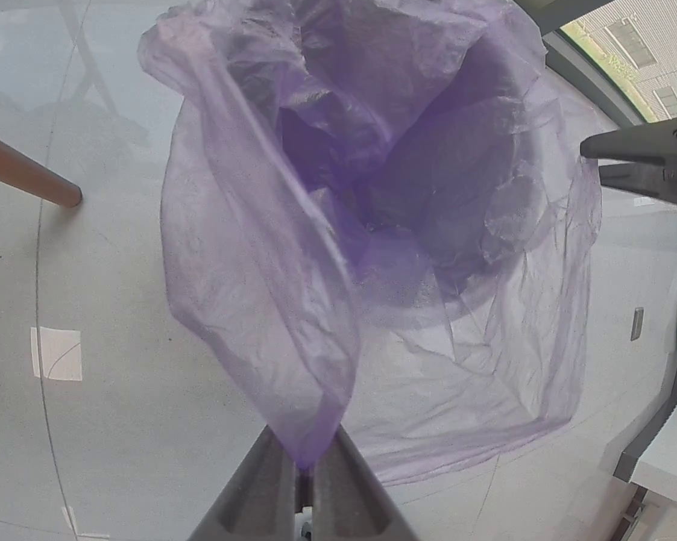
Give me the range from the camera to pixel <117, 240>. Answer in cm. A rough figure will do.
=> Somewhere near 29 centimeters.
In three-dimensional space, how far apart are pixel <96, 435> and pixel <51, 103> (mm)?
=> About 410 millimeters, straight-line.
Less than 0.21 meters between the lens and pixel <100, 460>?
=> no
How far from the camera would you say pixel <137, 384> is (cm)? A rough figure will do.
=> It's about 31 centimeters away.
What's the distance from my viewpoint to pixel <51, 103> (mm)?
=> Depth: 244 millimeters.
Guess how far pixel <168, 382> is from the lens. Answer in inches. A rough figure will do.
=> Pixel <168, 382> sits about 13 inches away.
